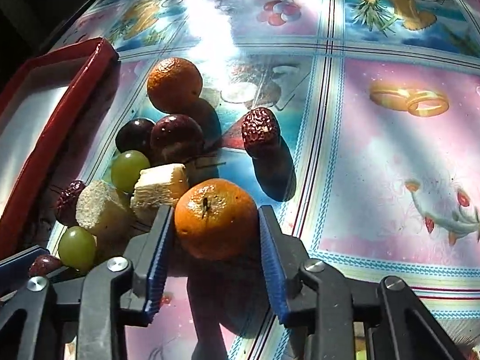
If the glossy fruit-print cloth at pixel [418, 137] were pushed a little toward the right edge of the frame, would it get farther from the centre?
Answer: Yes
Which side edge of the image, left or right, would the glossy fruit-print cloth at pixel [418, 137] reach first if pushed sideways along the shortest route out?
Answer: Right
